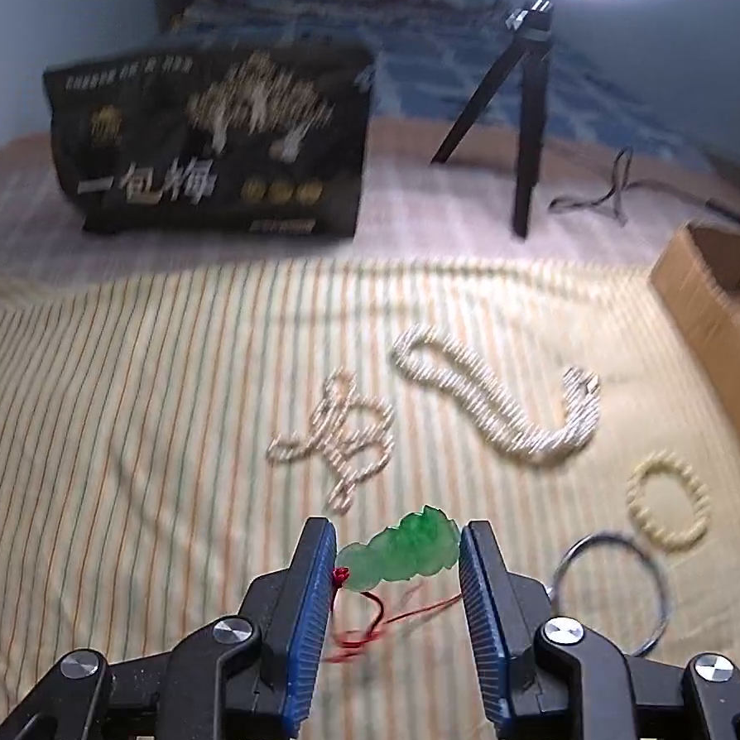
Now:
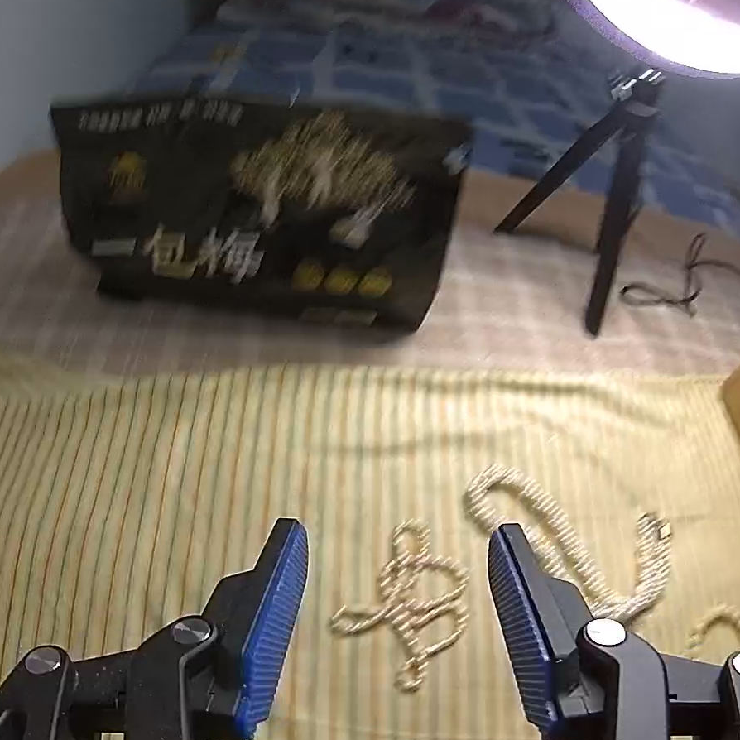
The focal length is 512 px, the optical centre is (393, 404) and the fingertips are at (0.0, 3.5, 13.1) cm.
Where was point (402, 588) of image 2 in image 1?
[331, 423]
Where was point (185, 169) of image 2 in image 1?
[150, 113]
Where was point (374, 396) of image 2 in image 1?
[312, 280]
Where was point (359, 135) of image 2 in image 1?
[284, 68]
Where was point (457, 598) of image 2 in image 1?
[383, 431]
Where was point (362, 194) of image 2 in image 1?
[291, 117]
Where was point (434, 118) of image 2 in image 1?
[344, 49]
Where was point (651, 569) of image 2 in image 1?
[578, 414]
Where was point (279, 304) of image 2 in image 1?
[233, 221]
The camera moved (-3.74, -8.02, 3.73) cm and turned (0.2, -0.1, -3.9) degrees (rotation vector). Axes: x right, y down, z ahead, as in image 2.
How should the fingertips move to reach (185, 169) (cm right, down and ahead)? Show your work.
Match in image 1: (150, 113)
Lens distortion: too large to triangulate
Estimated depth ~ 24.1 cm
Right of the camera ~ -11.4 cm
Down from the camera ~ -12.8 cm
Offset = (right, down, depth) - fingertips = (-11.4, -12.8, 24.1) - (0.0, 3.5, 13.1) = (-11.4, -16.3, 11.0) cm
Between the fingers? no
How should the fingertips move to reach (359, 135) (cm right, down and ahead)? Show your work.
Match in image 1: (284, 68)
Lens distortion: too large to triangulate
Estimated depth ~ 23.0 cm
Right of the camera ~ -1.7 cm
Down from the camera ~ -13.4 cm
Offset = (right, down, depth) - fingertips = (-1.7, -13.4, 23.0) - (0.0, 3.5, 13.1) = (-1.7, -16.9, 9.9) cm
Between the fingers? no
